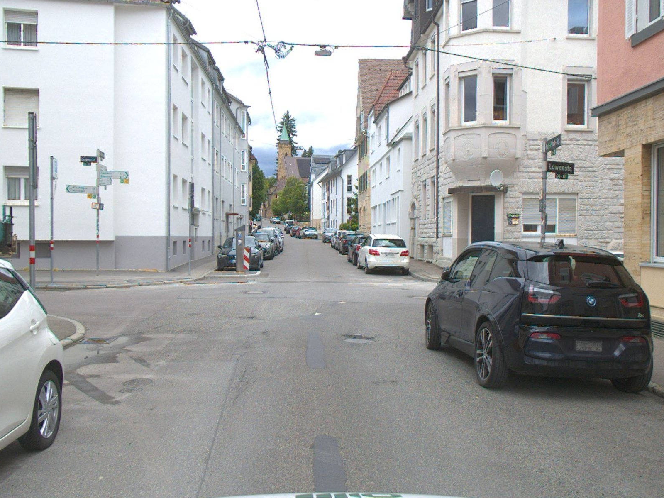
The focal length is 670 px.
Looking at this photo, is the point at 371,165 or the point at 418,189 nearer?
the point at 418,189

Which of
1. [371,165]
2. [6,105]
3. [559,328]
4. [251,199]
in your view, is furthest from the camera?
[251,199]

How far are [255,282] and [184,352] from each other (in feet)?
41.2

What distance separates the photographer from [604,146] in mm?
13464

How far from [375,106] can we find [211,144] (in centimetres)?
1865

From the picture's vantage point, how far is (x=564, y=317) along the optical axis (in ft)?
22.5

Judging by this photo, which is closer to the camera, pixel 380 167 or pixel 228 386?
pixel 228 386

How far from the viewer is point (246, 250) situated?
82.2ft

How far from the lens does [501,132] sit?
2464 centimetres

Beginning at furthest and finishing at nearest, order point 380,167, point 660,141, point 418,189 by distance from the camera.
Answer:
1. point 380,167
2. point 418,189
3. point 660,141

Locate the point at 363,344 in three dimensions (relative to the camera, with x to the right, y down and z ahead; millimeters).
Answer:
(472, 1378, 10205)

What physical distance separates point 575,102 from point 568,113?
4.43 metres

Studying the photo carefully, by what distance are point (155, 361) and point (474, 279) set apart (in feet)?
14.0

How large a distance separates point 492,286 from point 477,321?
0.56 meters

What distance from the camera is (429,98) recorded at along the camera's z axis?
32.7 meters

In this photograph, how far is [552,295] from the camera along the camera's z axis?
6973 mm

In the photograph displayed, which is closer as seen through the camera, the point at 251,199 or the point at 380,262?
the point at 380,262

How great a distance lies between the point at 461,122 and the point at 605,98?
1219cm

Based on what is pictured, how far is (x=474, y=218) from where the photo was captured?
26414 mm

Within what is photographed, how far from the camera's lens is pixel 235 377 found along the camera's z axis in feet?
25.4

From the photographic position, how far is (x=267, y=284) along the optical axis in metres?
21.2

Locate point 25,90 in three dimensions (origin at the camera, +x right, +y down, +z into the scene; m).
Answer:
(-11.44, -5.64, 24.72)

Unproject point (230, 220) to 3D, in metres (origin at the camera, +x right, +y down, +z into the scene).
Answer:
(-7.89, -2.09, 51.90)
